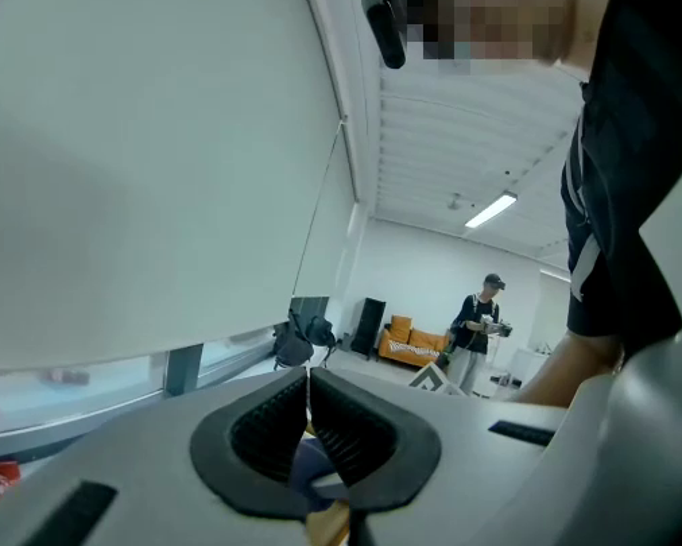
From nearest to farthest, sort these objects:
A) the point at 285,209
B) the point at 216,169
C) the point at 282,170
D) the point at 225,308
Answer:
the point at 216,169 < the point at 225,308 < the point at 282,170 < the point at 285,209

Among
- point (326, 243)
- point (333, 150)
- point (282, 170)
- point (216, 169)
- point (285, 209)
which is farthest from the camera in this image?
point (326, 243)

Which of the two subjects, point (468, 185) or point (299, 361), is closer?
point (299, 361)

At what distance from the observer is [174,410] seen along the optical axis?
5.2cm

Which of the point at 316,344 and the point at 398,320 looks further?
the point at 398,320

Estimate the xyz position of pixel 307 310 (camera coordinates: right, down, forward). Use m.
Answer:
(-0.391, 0.459, 2.408)

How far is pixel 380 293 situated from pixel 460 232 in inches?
78.44

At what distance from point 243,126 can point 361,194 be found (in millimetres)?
2860

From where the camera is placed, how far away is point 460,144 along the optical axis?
1.940 meters

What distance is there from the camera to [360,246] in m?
3.641

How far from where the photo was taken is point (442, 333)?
368.8cm

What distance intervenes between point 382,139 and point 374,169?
51.1 cm

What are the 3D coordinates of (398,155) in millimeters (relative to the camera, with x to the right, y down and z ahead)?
(797, -1529, 2466)

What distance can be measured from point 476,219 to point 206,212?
3.377 meters

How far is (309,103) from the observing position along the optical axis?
1.024 m

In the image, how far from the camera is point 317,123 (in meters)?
1.204

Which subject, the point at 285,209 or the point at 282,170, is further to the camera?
the point at 285,209

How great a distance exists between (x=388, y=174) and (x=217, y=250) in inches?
116.51

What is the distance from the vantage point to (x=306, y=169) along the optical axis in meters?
1.222

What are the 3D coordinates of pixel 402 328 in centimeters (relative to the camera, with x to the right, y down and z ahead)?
(113.2, 100.4, 367.4)

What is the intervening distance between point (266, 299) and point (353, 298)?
9.383 ft

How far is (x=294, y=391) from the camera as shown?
3.53 inches

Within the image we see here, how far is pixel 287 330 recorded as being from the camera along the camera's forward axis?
58.79 inches
